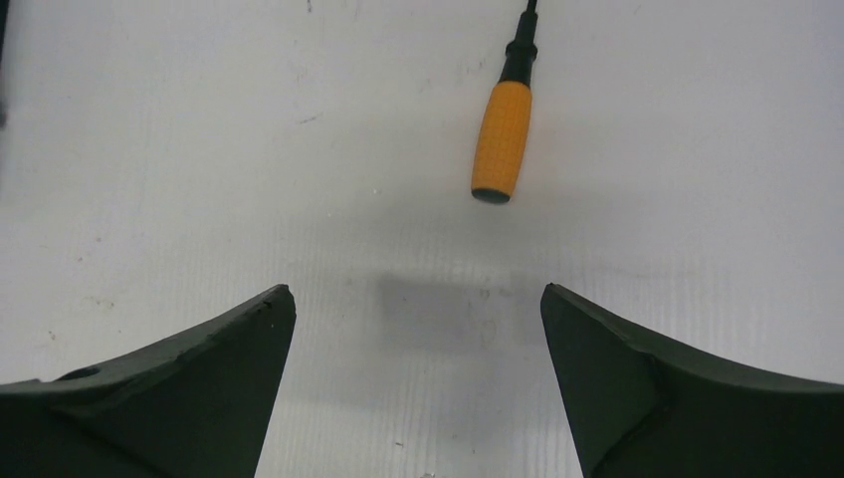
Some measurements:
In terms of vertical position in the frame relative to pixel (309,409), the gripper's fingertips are further up.
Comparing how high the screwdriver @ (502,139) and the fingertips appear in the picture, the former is higher.
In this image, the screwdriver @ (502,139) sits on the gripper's right.
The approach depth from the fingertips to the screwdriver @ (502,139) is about 0.079 m.
